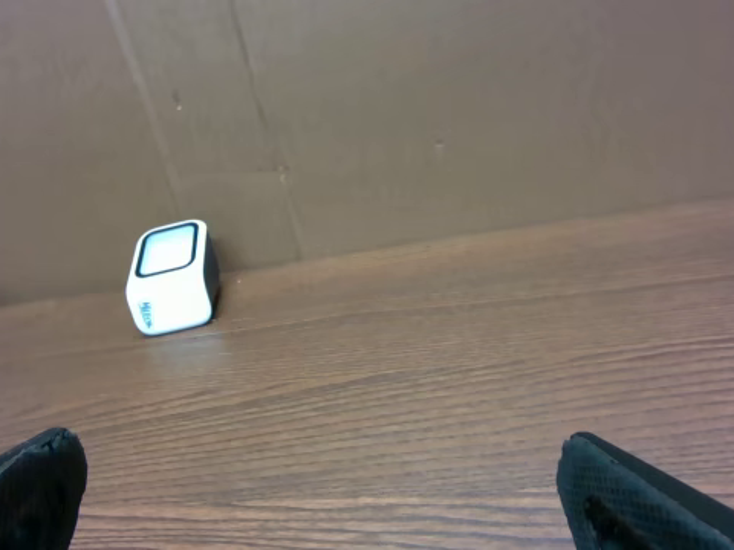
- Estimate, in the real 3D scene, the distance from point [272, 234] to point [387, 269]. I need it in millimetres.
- 167mm
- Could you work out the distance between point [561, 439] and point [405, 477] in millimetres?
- 99mm
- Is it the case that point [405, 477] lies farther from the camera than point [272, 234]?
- no
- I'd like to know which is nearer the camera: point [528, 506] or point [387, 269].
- point [528, 506]
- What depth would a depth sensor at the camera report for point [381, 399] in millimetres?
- 379mm
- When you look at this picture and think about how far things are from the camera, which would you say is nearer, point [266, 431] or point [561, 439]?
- point [561, 439]
